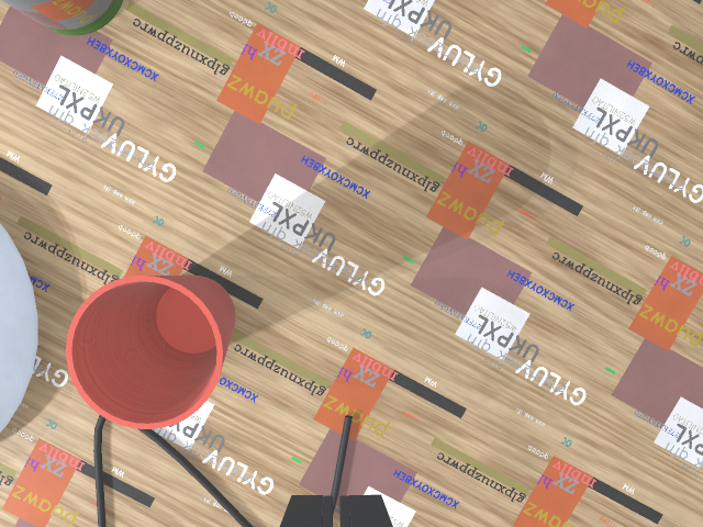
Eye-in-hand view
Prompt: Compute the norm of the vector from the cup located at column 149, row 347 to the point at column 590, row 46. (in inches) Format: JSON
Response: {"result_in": 13.4}

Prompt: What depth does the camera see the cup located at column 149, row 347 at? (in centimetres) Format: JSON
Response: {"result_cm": 42.1}

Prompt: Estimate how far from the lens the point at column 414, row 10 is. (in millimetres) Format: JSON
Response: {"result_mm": 432}

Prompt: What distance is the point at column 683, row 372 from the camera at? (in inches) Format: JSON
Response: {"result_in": 17.9}

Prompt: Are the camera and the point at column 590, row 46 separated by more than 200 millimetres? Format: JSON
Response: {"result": true}

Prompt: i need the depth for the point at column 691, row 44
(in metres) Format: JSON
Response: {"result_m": 0.436}

